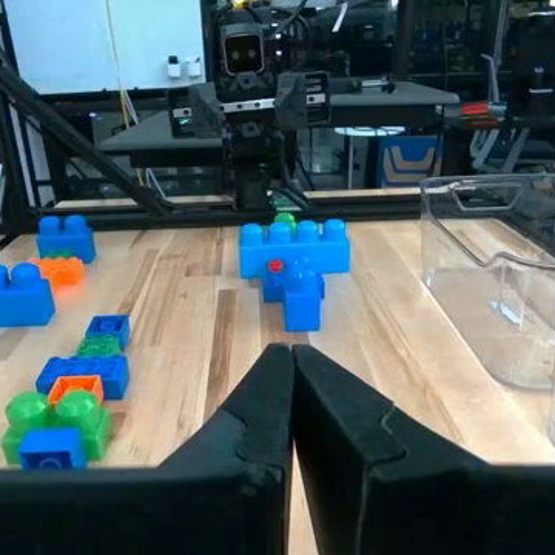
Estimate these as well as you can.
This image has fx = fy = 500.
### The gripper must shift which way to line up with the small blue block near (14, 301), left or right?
left

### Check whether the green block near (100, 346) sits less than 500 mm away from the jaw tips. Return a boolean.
true

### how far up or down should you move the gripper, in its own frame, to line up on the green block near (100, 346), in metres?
down 0.144 m

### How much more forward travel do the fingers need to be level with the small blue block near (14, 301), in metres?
around 0.348 m

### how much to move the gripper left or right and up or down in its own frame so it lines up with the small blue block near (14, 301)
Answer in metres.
left 0.237 m, down 0.134 m

